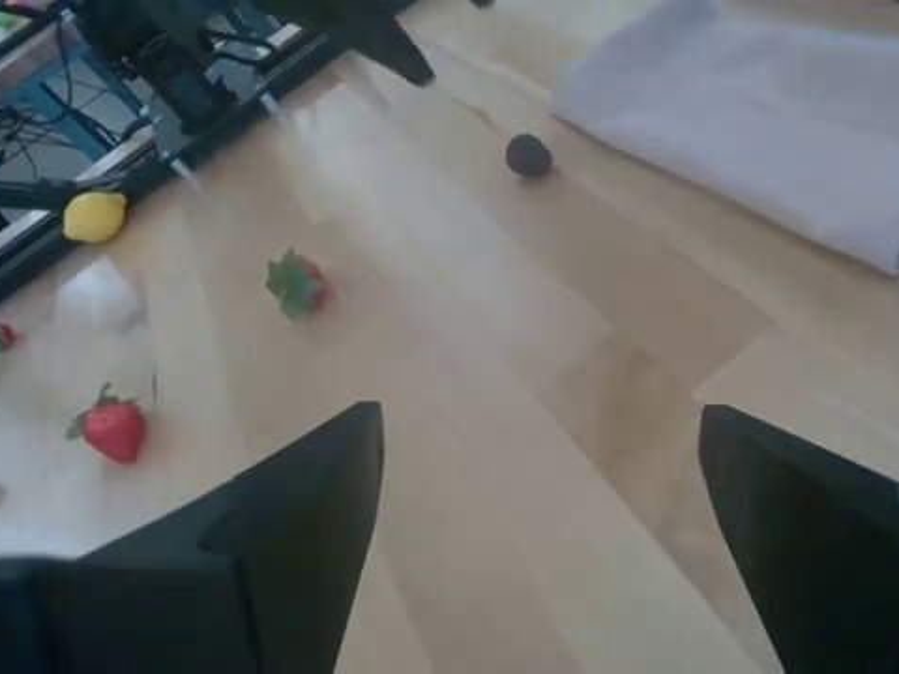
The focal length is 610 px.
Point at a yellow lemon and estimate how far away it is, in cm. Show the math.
Position in the image: (94, 216)
Edge pixels: (95, 193), (95, 242)
Size in pixels = 242 - 193 = 49 px
Physical size: about 4.6 cm
Depth = focal length * physical size / size in pixels = 610 * 4.6 / 49 = 57.3 cm
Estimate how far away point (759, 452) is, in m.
0.088
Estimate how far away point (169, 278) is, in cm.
49.0
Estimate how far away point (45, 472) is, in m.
0.398
